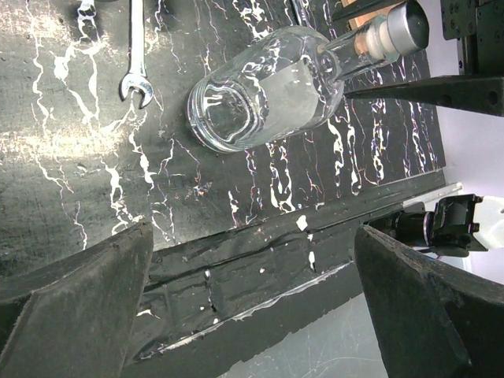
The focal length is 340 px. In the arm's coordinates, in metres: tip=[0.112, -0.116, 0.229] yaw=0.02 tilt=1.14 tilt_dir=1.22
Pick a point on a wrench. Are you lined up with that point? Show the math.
Wrench: at (135, 82)
Spot straight below the gripper: (110, 234)
Error right in the image ≈ 0.012 m
Error up in the image ≈ 0.152 m
Image right, in the arm's axes = (cos(yaw), sin(yaw)) = (cos(0.02), sin(0.02)) = (1.000, 0.020)
Image up, in the arm's axes = (-sin(yaw), cos(yaw)) = (-0.020, 1.000)
Move = error right × image right + error up × image up = 0.012 × (1.000, 0.020) + 0.152 × (-0.020, 1.000) = (0.009, 0.152) m
Target = tip + move = (0.112, -0.116) + (0.009, 0.152) = (0.121, 0.036) m
Length of the move = √(0.009² + 0.152²) = 0.152 m
Lined up (within 0.02 m)? 0.152 ≥ 0.02, so no
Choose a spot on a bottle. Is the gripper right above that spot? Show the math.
Bottle: at (269, 96)
Spot straight below the gripper: (110, 234)
Error right in the image ≈ 0.089 m
Error up in the image ≈ 0.118 m
Image right, in the arm's axes = (cos(yaw), sin(yaw)) = (cos(0.02), sin(0.02)) = (1.000, 0.020)
Image up, in the arm's axes = (-sin(yaw), cos(yaw)) = (-0.020, 1.000)
Move = error right × image right + error up × image up = 0.089 × (1.000, 0.020) + 0.118 × (-0.020, 1.000) = (0.087, 0.120) m
Target = tip + move = (0.112, -0.116) + (0.087, 0.120) = (0.199, 0.004) m
Length of the move = √(0.087² + 0.120²) = 0.148 m
Lined up (within 0.02 m)? 0.148 ≥ 0.02, so no
